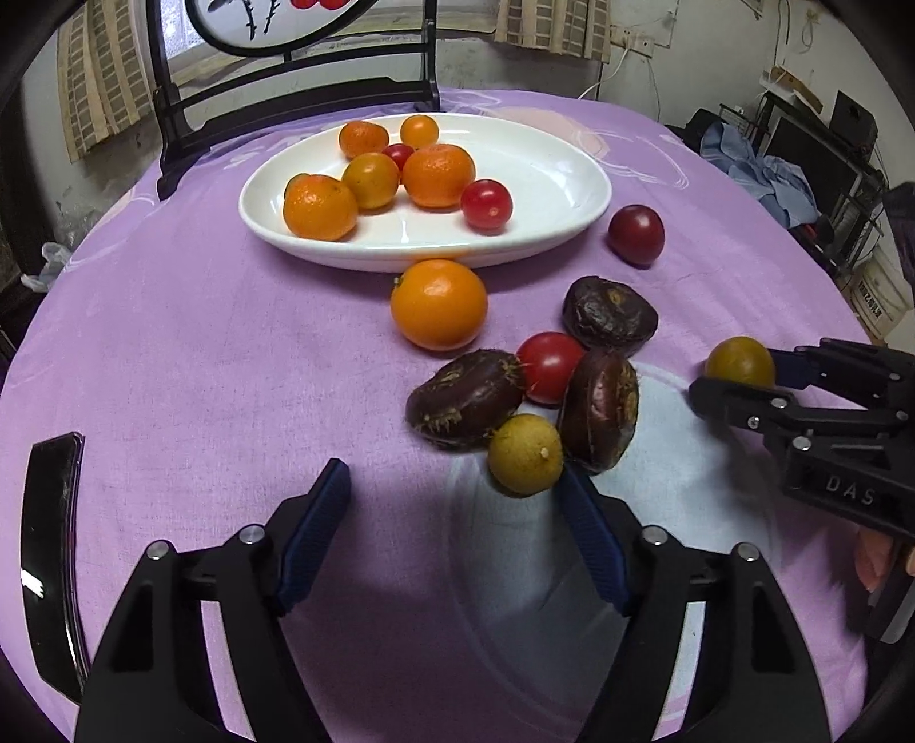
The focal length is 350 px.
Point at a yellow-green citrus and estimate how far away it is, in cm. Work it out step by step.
Pixel: (524, 454)
Edge pixels: (515, 414), (533, 495)
Span in the image = √((533 − 515)² + (495 − 414)²) = 83 px
Real span ≈ 2.7 cm
Distance = focal length × real span / span in the image = 350 × 2.7 / 83 = 11.4 cm
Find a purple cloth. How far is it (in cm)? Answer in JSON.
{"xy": [200, 343], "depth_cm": 14.8}
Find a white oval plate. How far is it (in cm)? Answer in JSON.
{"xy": [549, 171], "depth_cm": 24.7}
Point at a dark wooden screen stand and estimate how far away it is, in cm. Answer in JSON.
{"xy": [297, 97], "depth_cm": 29.8}
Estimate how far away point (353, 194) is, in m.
0.18
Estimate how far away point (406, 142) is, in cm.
25.9
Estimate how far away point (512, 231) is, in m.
0.20
